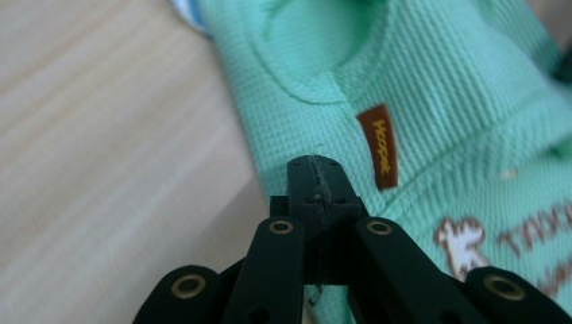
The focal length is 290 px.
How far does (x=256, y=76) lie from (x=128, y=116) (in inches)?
2.15

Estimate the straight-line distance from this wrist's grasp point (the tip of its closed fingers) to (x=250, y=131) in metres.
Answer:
0.031

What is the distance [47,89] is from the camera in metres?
0.119

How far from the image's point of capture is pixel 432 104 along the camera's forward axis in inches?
3.79

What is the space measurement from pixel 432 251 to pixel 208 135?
9.2cm

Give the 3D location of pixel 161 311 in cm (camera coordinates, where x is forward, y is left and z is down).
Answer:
(5.0, 2.1, 2.6)

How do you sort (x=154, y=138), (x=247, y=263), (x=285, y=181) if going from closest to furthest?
(x=247, y=263) → (x=285, y=181) → (x=154, y=138)

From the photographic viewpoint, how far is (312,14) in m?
0.125

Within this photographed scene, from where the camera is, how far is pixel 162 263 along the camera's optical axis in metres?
0.104

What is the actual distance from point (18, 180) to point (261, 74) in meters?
0.099

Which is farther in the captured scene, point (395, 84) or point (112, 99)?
point (112, 99)

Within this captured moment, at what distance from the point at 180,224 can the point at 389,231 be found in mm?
75

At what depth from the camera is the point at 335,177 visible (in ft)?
0.286

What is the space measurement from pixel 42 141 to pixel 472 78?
0.554 ft

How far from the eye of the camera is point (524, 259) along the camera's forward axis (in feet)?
0.338

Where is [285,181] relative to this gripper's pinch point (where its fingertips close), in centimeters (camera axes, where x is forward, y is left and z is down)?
(-1.7, 1.0, 0.0)

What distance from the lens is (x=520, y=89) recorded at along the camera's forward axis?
0.385ft

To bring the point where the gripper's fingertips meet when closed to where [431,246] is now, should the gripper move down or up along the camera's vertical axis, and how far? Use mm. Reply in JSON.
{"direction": "down", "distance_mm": 21}

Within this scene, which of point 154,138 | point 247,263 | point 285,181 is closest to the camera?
point 247,263

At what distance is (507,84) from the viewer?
0.381 feet

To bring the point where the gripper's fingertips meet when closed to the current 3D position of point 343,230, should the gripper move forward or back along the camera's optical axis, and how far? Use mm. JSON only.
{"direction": "back", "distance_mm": 36}

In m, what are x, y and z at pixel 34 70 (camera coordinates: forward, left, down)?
(0.120, 0.104, -0.038)

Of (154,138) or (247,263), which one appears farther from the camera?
(154,138)

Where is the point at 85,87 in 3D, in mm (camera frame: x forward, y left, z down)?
(120, 82, -31)

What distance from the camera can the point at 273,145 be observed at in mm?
99

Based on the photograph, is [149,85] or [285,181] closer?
[285,181]

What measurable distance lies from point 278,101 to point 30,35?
0.373ft
